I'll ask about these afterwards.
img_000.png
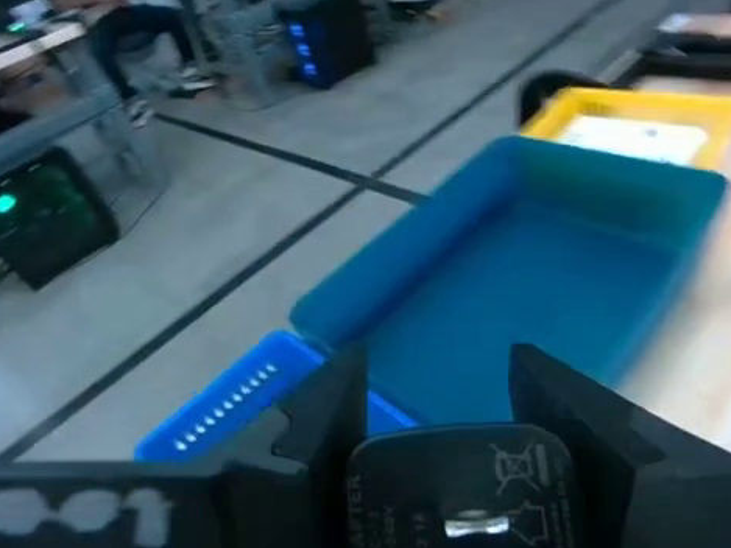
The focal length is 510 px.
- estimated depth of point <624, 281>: 36.0 cm
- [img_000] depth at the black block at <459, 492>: 6.6 cm
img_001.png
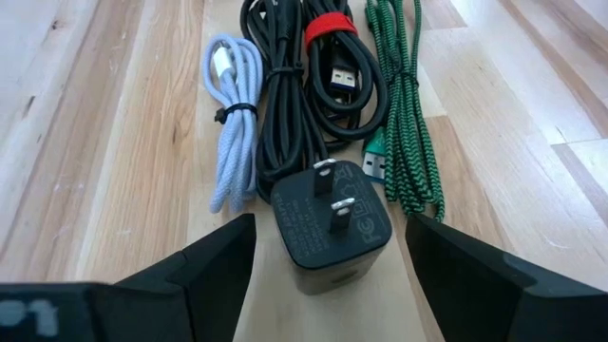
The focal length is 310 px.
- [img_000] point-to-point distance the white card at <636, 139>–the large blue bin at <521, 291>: 18.2 cm
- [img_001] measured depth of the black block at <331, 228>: 9.2 cm
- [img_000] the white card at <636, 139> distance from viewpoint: 42.7 cm
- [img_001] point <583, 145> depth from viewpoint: 15.6 cm
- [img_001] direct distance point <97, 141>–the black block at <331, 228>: 14.3 cm
